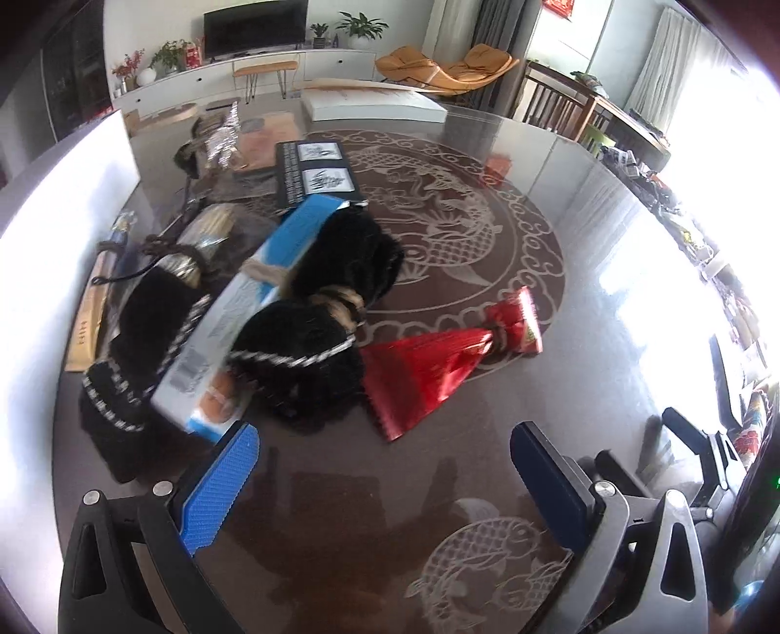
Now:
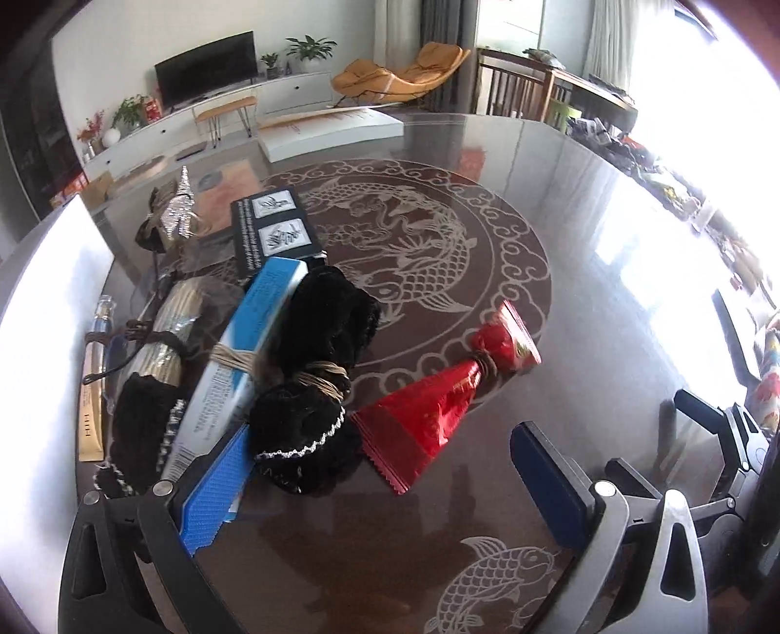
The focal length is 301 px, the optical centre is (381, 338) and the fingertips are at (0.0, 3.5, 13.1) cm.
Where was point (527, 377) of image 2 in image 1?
[529, 361]
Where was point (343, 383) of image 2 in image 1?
[356, 313]
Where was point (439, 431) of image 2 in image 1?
[443, 386]
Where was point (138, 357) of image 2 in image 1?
[157, 264]
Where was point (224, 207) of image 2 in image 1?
[264, 149]
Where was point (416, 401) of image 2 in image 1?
[427, 350]
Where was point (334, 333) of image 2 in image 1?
[355, 261]
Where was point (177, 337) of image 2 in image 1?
[201, 254]
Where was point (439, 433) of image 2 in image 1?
[443, 388]
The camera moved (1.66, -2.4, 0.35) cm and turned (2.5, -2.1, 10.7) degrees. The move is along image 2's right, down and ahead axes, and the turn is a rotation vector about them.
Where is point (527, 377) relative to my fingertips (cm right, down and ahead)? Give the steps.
Same point in image 1: (529, 361)
Lens distortion: too large to triangulate
Estimated depth ≈ 17.4 cm
Right of the camera ≈ 9.2 cm
Down from the camera ≈ 2.4 cm
From the fingertips = (right, down, depth) - fingertips = (9.2, 2.4, 17.4) - (0.0, 3.5, 13.1) = (9.2, -1.1, 4.3) cm
If I closed now, would that point be between the fingertips? no
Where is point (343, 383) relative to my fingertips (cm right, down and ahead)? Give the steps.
Same point in image 1: (356, 313)
Lens distortion: small
With the camera's turn undone = (356, 313) rotated by (-2.5, 2.1, -10.7) degrees = (364, 330)
Disparity in y = 330 - 383 = -53 px
Pixels from centre = 330 - 338 = -8 px
Depth = (focal length · move down - pixels from centre · move ahead) / disparity = (301 · (-2.4) - (-8) · 0.35) / (-53) = (-722.4 - (-2.8)) / (-53) = -719.6 / (-53) = 13.6 cm
Right of the camera = (x - centre x) · depth / focal length = (343 - 381) · 13.6 / 301 = -1.7 cm
Down from the camera = (y - centre y) · depth / focal length = (383 - 338) · 13.6 / 301 = 2.0 cm
From the fingertips = (right, down, depth) - fingertips = (-1.7, 2.0, 13.6) - (0.0, 3.5, 13.1) = (-1.7, -1.5, 0.5) cm
If I closed now, would that point be between the fingertips? maybe
